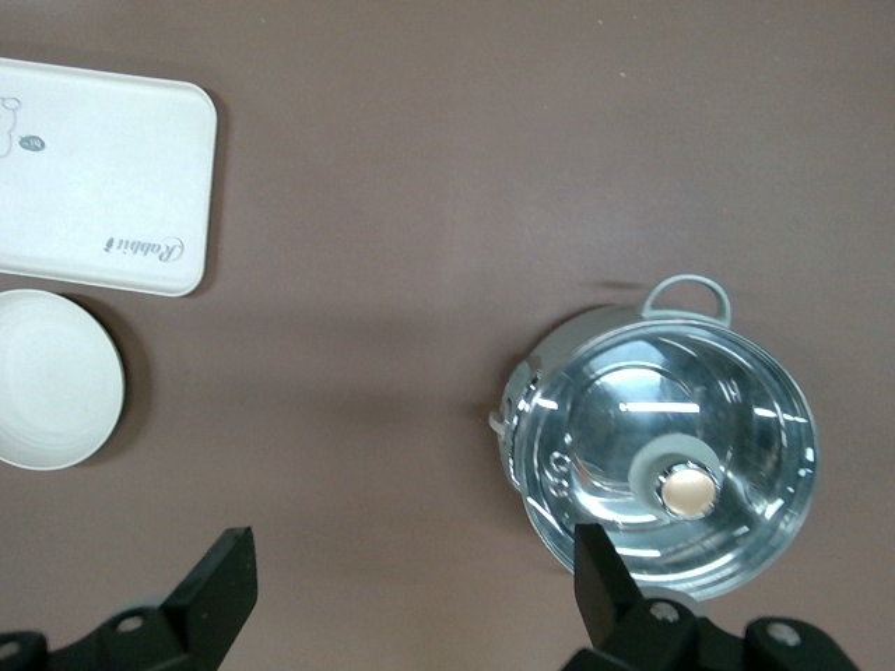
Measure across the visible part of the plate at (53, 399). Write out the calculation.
Actual size ≈ 18.8 cm
Opposite edges: (62, 297), (62, 469)
Size in the image = 469 − 297 = 172 px
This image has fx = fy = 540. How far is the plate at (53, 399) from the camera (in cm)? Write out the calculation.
Distance = focal length × actual size ÷ size in the image = 540 × 18.8 ÷ 172 = 59.0 cm
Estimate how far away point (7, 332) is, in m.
0.60
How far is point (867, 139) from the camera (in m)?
0.52
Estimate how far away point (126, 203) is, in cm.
57.4
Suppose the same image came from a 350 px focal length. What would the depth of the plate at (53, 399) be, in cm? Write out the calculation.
Distance = focal length × actual size ÷ size in the image = 350 × 18.8 ÷ 172 = 38.3 cm
